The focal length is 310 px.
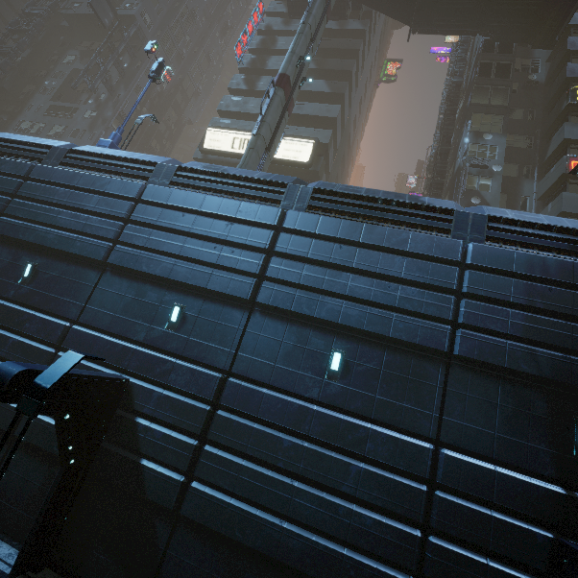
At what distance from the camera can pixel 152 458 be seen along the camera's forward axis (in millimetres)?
8817

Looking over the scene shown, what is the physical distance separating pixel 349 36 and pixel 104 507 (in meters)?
41.4

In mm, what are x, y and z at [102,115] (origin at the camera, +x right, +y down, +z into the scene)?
(-22260, -20732, 36403)

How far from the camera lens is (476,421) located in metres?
8.01

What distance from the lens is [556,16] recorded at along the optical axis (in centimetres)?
2272

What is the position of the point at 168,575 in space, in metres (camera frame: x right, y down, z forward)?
(-3.04, 7.23, 7.97)

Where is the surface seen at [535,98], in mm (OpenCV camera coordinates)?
(21091, -16347, 25711)

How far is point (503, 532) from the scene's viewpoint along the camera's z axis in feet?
23.1

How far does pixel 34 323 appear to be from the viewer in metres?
10.9

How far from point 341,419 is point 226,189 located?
30.3 feet

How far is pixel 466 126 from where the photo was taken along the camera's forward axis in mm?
24077

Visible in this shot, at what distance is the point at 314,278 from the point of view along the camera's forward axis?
9807mm

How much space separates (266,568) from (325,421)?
370 centimetres

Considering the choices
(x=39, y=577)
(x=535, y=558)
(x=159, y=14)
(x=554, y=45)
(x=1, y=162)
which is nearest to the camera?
(x=535, y=558)

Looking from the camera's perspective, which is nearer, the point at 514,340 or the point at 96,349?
the point at 514,340

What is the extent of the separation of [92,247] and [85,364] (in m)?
4.41

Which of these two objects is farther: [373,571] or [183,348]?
[183,348]

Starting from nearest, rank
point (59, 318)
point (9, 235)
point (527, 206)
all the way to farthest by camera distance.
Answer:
point (59, 318) < point (9, 235) < point (527, 206)

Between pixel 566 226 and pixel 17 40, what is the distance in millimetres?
66847

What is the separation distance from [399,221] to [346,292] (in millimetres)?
3389

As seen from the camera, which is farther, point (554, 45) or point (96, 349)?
point (554, 45)

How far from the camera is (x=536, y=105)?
83.6 ft

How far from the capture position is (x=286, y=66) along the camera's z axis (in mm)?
17378
